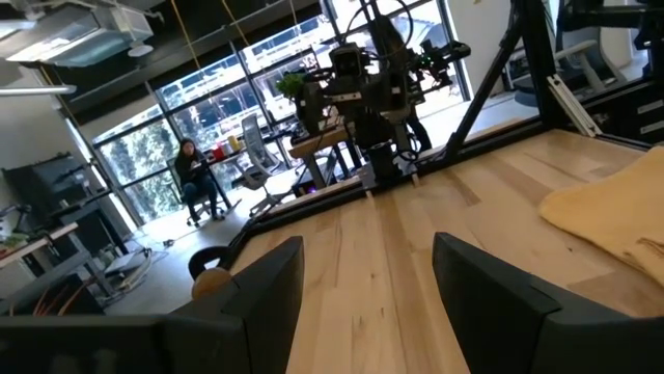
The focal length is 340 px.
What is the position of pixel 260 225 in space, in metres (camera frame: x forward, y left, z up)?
(0.817, 0.181, -0.085)

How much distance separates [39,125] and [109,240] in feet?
5.20

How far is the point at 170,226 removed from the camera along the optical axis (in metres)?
4.60

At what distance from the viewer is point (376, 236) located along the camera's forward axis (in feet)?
1.86

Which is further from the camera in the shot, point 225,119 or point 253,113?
point 225,119

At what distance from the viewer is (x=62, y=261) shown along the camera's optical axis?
3.35 meters

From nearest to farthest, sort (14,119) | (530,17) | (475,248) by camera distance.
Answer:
(475,248) → (530,17) → (14,119)

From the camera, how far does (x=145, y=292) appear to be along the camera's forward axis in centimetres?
326.8

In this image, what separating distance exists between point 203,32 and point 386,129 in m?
4.11

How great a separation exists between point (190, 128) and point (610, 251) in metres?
4.63

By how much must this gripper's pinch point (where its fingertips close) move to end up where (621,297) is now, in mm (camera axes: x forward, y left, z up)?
(174, -234, -72)

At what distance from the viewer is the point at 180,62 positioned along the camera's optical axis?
162.15 inches

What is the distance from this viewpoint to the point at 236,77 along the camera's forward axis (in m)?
4.13

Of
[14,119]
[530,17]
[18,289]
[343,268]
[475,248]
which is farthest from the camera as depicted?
[14,119]

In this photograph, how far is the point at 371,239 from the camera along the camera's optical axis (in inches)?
22.10

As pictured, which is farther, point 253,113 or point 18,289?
point 253,113

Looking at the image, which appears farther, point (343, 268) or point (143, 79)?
point (143, 79)

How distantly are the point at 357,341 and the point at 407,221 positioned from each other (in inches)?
10.12

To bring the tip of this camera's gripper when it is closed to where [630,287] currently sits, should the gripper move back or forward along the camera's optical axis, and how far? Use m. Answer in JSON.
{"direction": "forward", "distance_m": 0.181}

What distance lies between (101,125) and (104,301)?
231.9 centimetres

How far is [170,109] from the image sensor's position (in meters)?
4.29

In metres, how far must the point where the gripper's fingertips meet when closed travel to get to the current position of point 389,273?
0.36

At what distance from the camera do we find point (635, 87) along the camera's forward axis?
0.68 m

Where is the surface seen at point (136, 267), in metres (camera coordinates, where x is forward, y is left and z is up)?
(3.886, 2.317, -0.893)

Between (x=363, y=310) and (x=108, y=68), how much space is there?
504.7cm

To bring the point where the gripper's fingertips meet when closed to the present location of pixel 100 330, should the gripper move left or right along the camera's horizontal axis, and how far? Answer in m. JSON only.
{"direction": "left", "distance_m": 0.035}

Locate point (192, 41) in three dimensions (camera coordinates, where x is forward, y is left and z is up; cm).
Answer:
(404.2, 173.0, 181.0)
